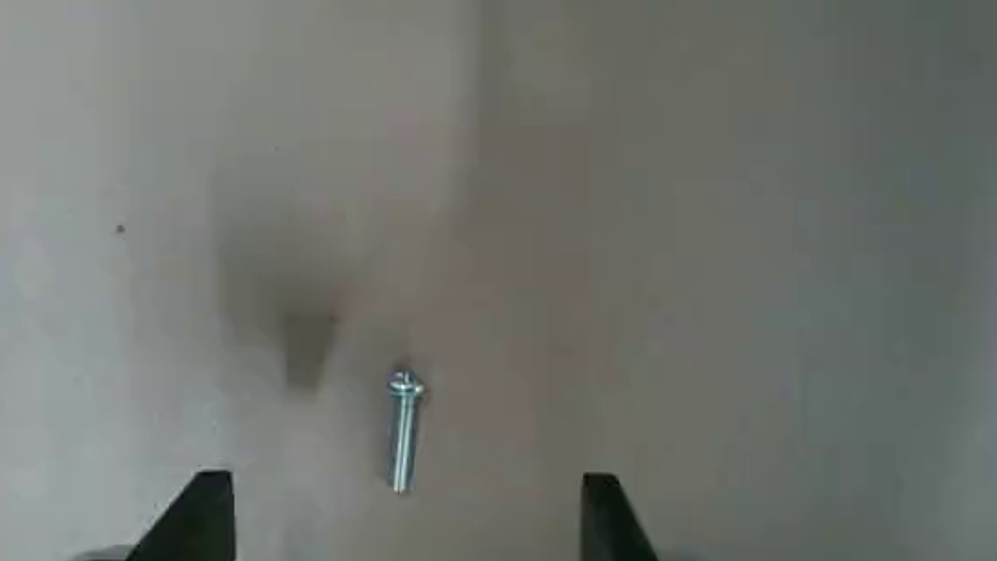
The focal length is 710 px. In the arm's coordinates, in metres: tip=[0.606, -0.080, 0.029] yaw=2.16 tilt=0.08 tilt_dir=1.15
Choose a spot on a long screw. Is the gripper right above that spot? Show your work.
Long screw: at (404, 433)
Where the gripper would land: (413, 434)
Offset right in the image ≈ -0.002 m
Offset up in the image ≈ 0.001 m
Image right, in the arm's axes = (cos(yaw), sin(yaw)) = (cos(2.16), sin(2.16)) = (-0.556, 0.831)
Image up, in the arm's axes = (-sin(yaw), cos(yaw)) = (-0.831, -0.556)
Move = offset right * image right + offset up * image up = -0.002 * (-0.556, 0.831) + 0.001 * (-0.831, -0.556) = (0.000, -0.002) m
Goal = tip + move = (0.606, -0.080) + (0.000, -0.002) = (0.606, -0.082) m
Distance to move = sqrt(0.000^2 + (-0.002)^2) = 0.002 m
Lined up (within 0.02 m)? 0.002 < 0.02, so yes
